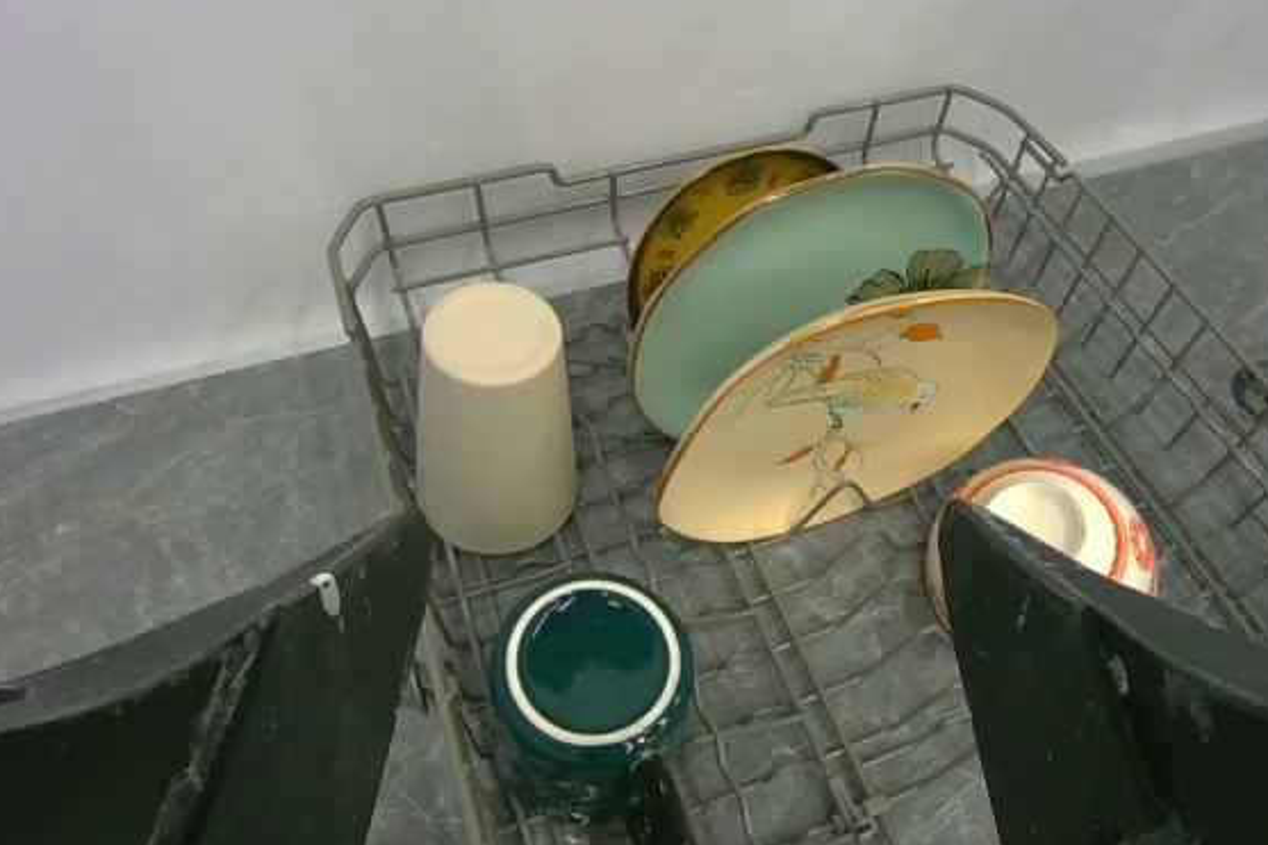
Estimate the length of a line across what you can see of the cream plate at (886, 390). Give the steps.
Actual span ≈ 19.3 cm
Opposite edges: (658, 505), (1047, 310)
Apparent span = √((1047 − 658)² + (505 − 310)²) = 435 px
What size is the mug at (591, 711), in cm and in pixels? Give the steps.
Actual span ≈ 10.7 cm
Opposite edges: (591, 575), (591, 823)
Apparent span = 823 − 575 = 248 px
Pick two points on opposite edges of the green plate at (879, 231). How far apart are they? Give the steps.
Actual span ≈ 18.0 cm
Opposite edges: (631, 362), (973, 190)
Apparent span = √((973 − 631)² + (362 − 190)²) = 383 px
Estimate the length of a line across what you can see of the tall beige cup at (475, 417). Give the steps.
Actual span ≈ 6.8 cm
Opposite edges: (420, 417), (570, 417)
Apparent span = 570 − 420 = 150 px
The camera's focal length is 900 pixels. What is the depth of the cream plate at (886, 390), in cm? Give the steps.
Distance from the camera = focal length × actual span / apparent span = 900 × 19.3 / 435 = 39.9 cm
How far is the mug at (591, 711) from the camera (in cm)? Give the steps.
Distance from the camera = focal length × actual span / apparent span = 900 × 10.7 / 248 = 38.8 cm
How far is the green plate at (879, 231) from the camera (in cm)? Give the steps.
Distance from the camera = focal length × actual span / apparent span = 900 × 18.0 / 383 = 42.3 cm
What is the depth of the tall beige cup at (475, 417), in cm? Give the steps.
Distance from the camera = focal length × actual span / apparent span = 900 × 6.8 / 150 = 40.8 cm
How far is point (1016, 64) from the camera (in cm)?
63.0
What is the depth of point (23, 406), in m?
0.527
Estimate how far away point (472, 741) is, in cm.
42.0
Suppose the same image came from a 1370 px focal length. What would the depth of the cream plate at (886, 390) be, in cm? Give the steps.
Distance from the camera = focal length × actual span / apparent span = 1370 × 19.3 / 435 = 60.8 cm
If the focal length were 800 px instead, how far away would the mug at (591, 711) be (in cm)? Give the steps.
Distance from the camera = focal length × actual span / apparent span = 800 × 10.7 / 248 = 34.5 cm
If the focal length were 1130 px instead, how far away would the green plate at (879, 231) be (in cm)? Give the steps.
Distance from the camera = focal length × actual span / apparent span = 1130 × 18.0 / 383 = 53.1 cm
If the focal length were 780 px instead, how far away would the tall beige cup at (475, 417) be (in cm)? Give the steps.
Distance from the camera = focal length × actual span / apparent span = 780 × 6.8 / 150 = 35.4 cm
